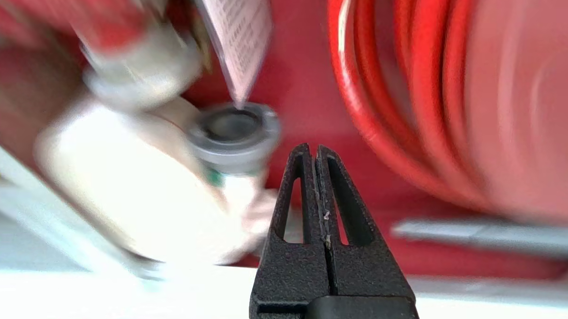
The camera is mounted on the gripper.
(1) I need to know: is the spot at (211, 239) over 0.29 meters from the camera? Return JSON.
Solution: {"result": true}
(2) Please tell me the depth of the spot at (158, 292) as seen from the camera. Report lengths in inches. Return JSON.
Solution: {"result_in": 17.6}
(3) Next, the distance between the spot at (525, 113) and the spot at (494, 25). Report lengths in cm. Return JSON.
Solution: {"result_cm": 6.3}
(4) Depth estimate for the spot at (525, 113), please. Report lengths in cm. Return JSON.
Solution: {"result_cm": 18.0}
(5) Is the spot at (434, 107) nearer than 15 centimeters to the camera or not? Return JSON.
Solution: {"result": false}
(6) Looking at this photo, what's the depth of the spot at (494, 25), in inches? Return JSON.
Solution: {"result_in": 6.0}
